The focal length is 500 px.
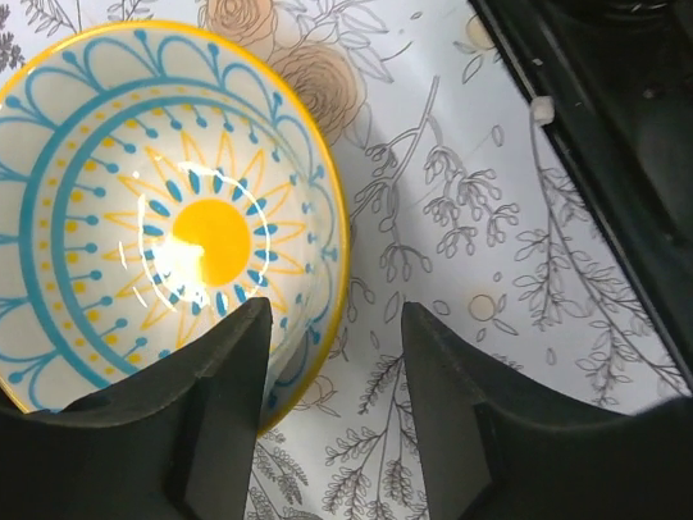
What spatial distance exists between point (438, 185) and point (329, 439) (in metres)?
0.101

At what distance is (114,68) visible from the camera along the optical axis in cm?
14.3

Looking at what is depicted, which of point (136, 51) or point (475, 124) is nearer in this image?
point (136, 51)

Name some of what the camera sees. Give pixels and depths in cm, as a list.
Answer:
- black rail (657, 169): 15.8 cm

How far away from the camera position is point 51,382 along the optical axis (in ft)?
0.500

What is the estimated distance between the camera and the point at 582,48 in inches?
6.26

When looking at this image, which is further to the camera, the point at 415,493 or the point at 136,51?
the point at 415,493

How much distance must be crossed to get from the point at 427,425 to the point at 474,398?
0.123ft

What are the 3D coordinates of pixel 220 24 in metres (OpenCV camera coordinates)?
(-0.047, -0.087, 0.183)

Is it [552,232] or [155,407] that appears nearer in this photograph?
[155,407]

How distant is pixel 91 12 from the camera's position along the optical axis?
0.192 meters

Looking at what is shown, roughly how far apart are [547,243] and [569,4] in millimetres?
77

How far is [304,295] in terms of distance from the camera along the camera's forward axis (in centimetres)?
16.1

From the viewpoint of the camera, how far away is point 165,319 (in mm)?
181

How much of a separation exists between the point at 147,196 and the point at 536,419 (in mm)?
156

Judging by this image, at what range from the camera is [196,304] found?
0.593 feet

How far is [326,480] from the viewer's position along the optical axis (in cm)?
18.8

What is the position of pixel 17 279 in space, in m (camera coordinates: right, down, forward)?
(-0.105, 0.006, 0.157)
